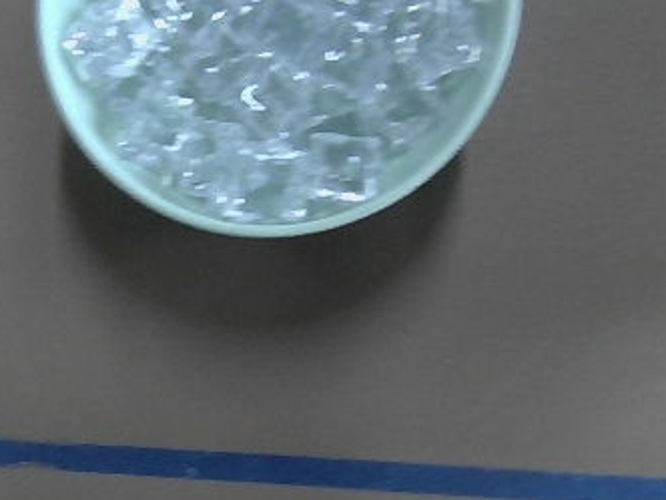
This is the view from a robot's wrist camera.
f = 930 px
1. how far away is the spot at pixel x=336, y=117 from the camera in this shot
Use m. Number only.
0.284
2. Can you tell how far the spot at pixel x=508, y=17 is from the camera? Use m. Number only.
0.270
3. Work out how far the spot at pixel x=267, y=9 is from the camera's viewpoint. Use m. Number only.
0.290
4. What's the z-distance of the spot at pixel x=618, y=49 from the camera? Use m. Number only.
0.325
